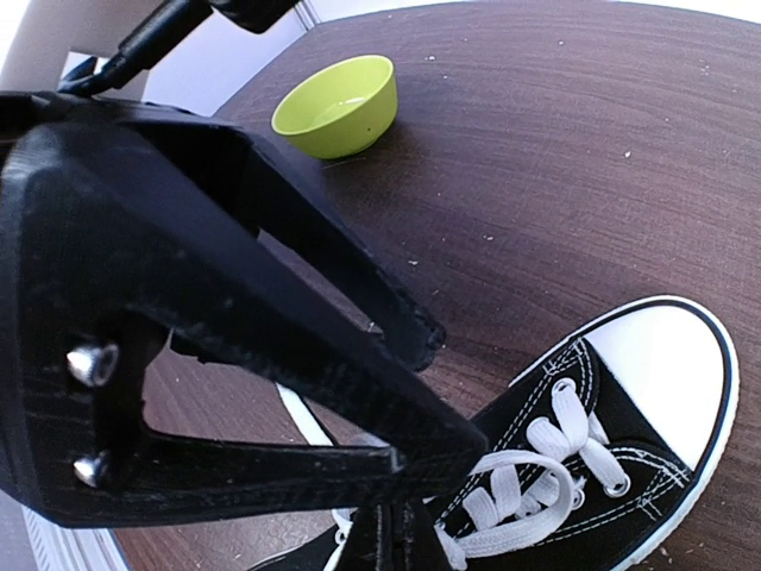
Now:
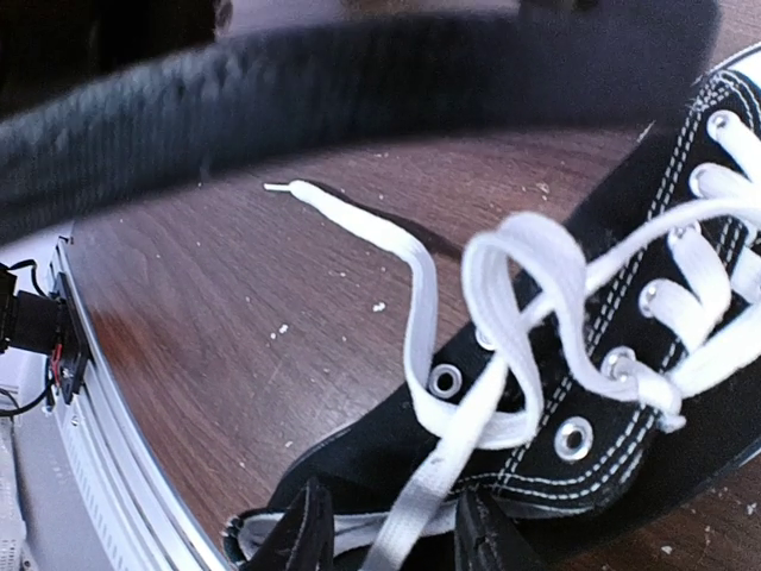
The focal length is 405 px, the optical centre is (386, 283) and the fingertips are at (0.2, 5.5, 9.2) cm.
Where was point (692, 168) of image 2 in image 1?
[532, 418]
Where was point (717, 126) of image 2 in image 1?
[559, 389]
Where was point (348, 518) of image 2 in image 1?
out of view
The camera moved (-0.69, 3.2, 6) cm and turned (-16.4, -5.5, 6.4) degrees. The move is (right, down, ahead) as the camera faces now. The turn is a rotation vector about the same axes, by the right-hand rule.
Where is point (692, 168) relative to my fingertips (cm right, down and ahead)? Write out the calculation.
Match in image 1: (532, 418)
Lens distortion: too large to triangulate
Depth by eye ≈ 7.8 cm
Right of the camera ≈ 7.6 cm
Down from the camera ≈ -2.9 cm
Offset = (right, down, depth) - fingertips = (7.6, -2.9, 7.8) - (0.2, 5.5, 9.2) = (7.4, -8.4, -1.4) cm
If I closed now, would that point be between the fingertips? no
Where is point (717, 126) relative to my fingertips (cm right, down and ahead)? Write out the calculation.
Match in image 1: (559, 389)
Lens distortion: too large to triangulate
Depth by eye ≈ 7.3 cm
Right of the camera ≈ 8.4 cm
Down from the camera ≈ -4.0 cm
Offset = (right, down, depth) - fingertips = (8.4, -4.0, 7.3) - (0.2, 5.5, 9.2) = (8.2, -9.5, -1.9) cm
If I closed now, would that point be between the fingertips? no
